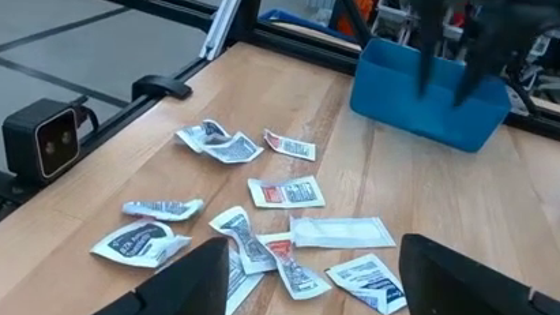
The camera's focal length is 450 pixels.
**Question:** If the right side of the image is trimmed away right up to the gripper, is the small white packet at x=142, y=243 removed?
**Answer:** no

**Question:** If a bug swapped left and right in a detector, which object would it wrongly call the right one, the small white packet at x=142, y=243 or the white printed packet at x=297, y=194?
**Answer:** the small white packet

